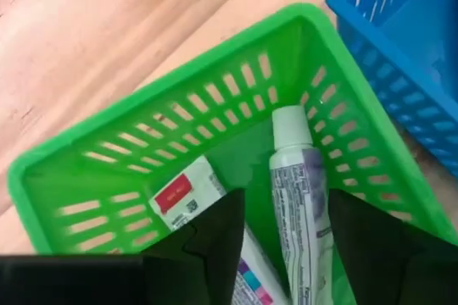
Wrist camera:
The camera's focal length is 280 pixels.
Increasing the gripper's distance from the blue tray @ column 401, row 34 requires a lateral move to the left.
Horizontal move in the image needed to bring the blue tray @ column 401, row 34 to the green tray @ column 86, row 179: left.
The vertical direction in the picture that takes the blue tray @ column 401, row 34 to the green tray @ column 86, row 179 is down.
